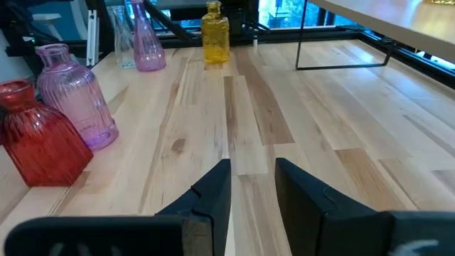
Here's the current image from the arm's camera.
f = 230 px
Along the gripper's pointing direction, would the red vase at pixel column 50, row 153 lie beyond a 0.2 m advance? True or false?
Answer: false
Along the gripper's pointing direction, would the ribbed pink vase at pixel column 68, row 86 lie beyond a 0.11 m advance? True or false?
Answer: true
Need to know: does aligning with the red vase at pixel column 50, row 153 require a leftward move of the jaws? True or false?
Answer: true
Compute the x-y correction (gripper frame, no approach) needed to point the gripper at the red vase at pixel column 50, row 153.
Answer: left 0.200 m, down 0.051 m
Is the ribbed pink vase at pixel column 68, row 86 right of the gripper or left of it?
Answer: left
